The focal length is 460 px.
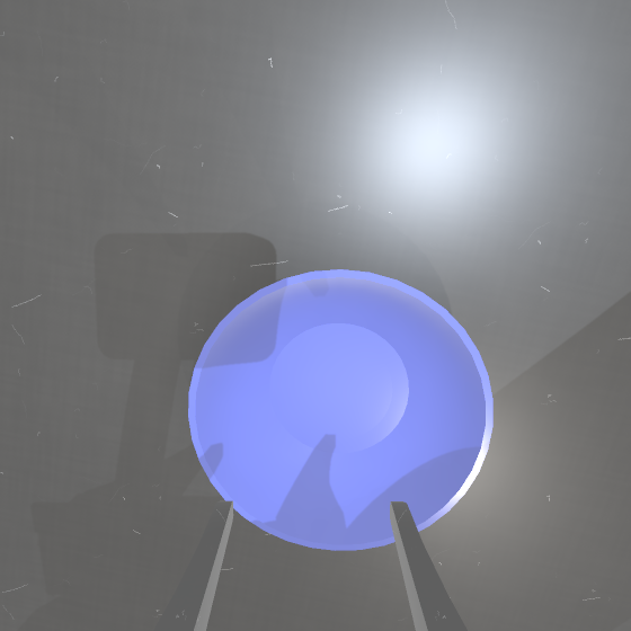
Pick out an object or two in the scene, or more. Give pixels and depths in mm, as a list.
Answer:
- bowl (339, 408): 225 mm

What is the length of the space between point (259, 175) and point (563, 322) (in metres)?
0.155

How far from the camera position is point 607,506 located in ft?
0.766

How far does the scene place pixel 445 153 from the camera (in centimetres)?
19.9

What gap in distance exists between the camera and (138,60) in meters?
0.197

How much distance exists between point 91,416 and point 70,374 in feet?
0.080

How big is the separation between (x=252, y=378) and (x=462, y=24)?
0.576 feet

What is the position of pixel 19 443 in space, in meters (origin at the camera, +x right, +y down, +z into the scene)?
(-0.157, 0.068, 0.245)

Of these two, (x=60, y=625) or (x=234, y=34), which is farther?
(x=60, y=625)

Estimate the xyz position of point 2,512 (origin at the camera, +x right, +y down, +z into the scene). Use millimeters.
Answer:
(-173, 109, 255)

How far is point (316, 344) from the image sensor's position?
218 millimetres

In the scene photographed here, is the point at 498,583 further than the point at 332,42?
Yes

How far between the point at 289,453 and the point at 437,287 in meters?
0.108

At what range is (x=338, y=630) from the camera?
261mm

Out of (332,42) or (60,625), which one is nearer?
(332,42)

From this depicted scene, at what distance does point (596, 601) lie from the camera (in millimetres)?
247

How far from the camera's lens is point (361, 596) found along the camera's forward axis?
0.836 ft

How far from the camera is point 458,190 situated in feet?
0.663
